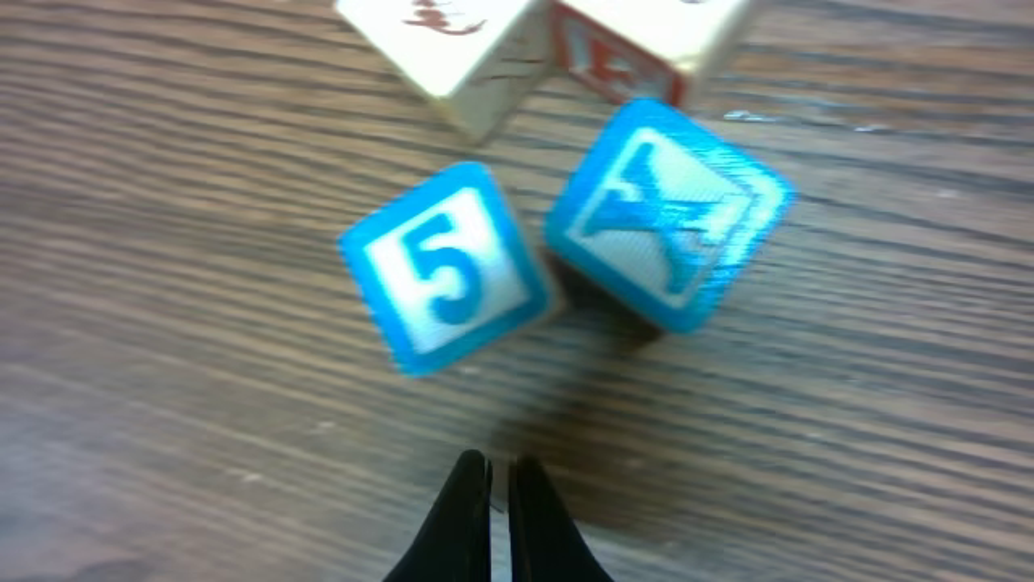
**Question:** Locate the cyan cube at (672, 202) first; is the white acorn cube at (469, 47) on its left or right side in the image?
**Answer:** Left.

**Question:** Does the cyan cube at (672, 202) span more than 1 cm in width?
**Answer:** Yes.

**Question:** in the photo, does the white acorn cube at (469, 47) have to go down or up to get to the cyan cube at (672, 202)?
**Answer:** Down.

